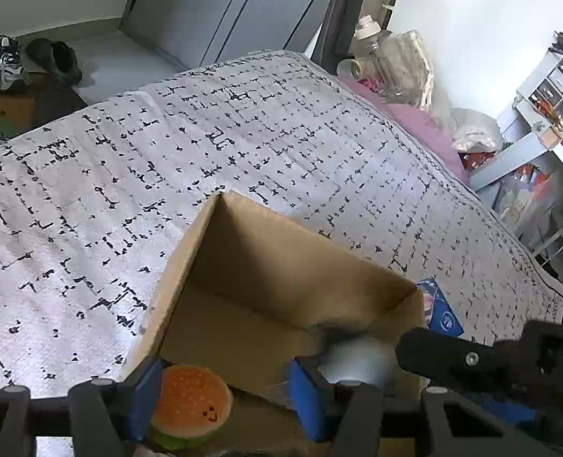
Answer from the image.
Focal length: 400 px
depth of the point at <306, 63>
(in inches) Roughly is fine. I'd say 29 inches.
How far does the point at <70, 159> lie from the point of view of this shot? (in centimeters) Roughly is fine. Estimated at 30 centimeters.
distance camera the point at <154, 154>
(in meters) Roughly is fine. I'd estimate 0.37 meters.
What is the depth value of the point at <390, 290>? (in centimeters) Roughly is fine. Somewhere near 27 centimeters.
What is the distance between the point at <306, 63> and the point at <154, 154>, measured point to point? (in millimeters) Somewhere around 475 millimeters.
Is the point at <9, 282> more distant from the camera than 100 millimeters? Yes
